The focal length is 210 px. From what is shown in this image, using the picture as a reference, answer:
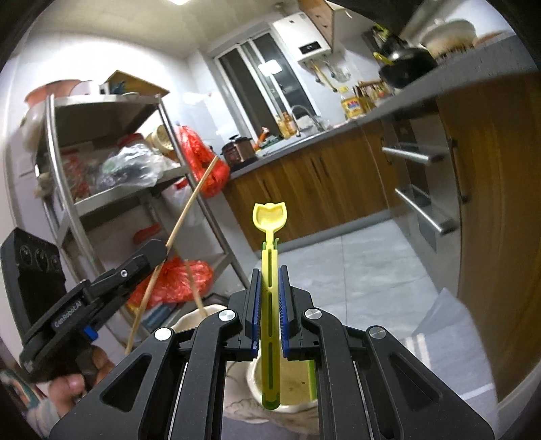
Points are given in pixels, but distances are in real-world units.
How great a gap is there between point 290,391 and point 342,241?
1.430 m

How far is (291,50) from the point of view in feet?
4.644

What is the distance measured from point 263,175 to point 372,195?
83.5cm

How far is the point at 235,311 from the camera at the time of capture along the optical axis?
8.0 cm

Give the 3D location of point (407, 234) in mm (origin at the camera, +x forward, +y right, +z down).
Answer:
(1056, 815, 63)

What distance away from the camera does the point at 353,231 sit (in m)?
1.538

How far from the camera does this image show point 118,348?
0.578m

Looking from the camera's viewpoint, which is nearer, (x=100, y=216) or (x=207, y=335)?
(x=207, y=335)

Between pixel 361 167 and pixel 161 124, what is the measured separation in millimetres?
1396

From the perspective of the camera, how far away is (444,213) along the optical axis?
46.2 cm

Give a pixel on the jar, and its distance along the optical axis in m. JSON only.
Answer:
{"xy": [189, 320], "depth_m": 0.186}

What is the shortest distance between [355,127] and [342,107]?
41.1 cm

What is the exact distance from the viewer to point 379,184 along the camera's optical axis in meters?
1.355

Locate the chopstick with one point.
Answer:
(188, 205)

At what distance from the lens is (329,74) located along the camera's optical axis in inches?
60.92

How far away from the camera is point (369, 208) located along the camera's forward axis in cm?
144.3

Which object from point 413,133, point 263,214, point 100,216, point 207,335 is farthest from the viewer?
point 100,216

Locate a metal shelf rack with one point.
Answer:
[101, 189]

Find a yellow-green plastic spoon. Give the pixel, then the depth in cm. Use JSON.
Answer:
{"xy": [269, 216], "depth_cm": 15.4}

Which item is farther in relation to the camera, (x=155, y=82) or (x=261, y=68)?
(x=261, y=68)

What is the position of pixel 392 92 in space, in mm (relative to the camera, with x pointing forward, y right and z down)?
(1185, 951, -1022)
